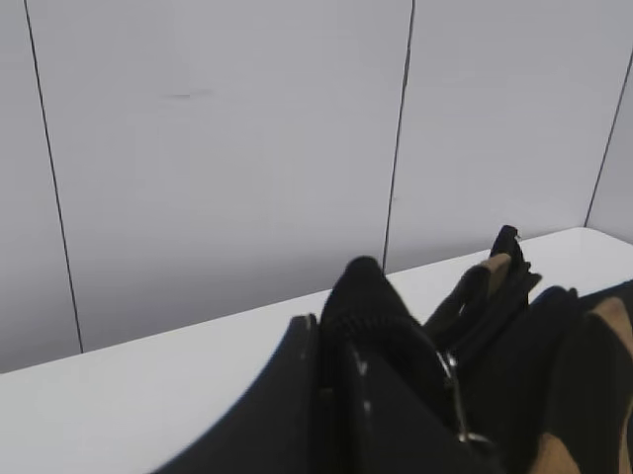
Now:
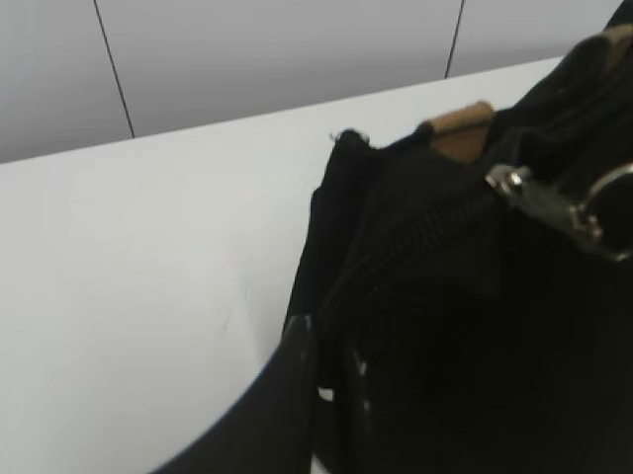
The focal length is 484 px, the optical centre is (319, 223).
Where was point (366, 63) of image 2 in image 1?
[309, 263]
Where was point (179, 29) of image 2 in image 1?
[138, 243]
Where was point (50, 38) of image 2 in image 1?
[14, 256]
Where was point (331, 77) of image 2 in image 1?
[278, 276]
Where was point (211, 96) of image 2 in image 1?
[163, 299]
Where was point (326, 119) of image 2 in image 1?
[274, 317]
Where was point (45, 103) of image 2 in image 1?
out of view
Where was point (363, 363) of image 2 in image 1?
on the gripper
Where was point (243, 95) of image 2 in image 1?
[195, 296]
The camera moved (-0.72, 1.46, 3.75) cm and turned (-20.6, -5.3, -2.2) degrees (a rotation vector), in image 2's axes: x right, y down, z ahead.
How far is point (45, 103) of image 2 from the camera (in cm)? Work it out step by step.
In image 1: out of view, so can't triangulate
Depth by eye ≈ 45.6 cm
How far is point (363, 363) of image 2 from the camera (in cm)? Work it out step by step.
In image 1: it moves with the camera, so can't triangulate
Depth by eye ≈ 9.2 cm
